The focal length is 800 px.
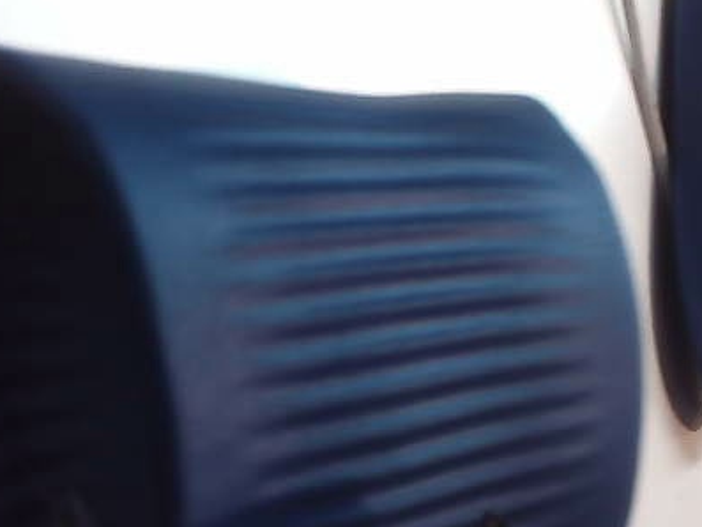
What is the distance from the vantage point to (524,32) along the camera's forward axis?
310 mm

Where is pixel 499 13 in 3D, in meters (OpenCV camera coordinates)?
(0.055, -0.093, 0.293)

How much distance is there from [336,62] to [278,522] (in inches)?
5.42

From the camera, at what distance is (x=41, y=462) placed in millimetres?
105

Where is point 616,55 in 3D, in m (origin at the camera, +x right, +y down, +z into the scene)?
(0.132, -0.104, 0.394)

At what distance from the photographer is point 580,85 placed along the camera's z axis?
35.4 cm

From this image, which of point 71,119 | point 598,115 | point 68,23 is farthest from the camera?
point 598,115

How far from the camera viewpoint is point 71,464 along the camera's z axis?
0.341 ft

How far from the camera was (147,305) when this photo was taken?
0.316 feet

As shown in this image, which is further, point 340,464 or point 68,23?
point 68,23

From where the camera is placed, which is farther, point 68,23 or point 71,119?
point 68,23

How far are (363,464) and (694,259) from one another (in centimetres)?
33.5

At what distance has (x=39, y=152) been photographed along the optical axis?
9.8 centimetres

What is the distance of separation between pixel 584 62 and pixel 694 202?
0.10m

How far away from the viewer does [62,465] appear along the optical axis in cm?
10.4

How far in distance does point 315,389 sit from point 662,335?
0.36 metres

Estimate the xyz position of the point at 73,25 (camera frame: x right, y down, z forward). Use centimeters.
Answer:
(-5.2, -4.5, 14.9)

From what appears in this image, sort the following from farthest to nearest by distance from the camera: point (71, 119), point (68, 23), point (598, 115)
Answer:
1. point (598, 115)
2. point (68, 23)
3. point (71, 119)

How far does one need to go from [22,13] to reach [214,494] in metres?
0.09

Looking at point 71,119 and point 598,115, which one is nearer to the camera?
point 71,119

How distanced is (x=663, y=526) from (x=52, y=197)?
39.2 centimetres

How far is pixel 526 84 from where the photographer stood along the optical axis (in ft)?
1.01

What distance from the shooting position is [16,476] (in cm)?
10.6
